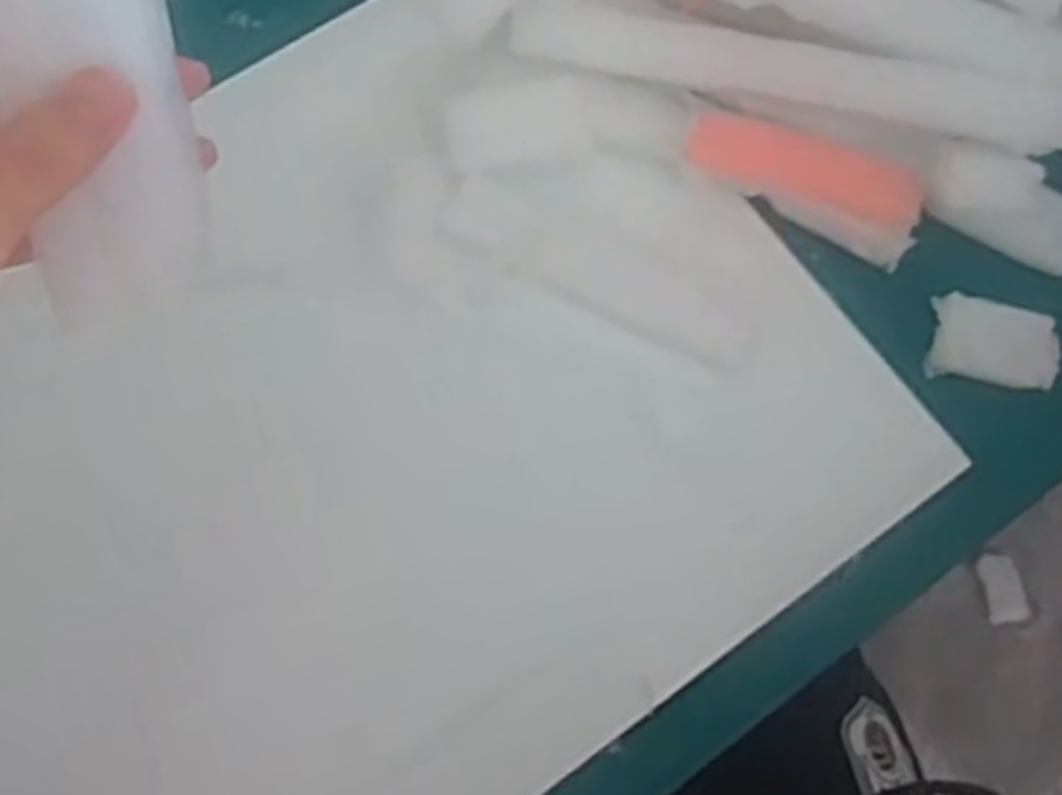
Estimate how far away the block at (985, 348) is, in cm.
46.3
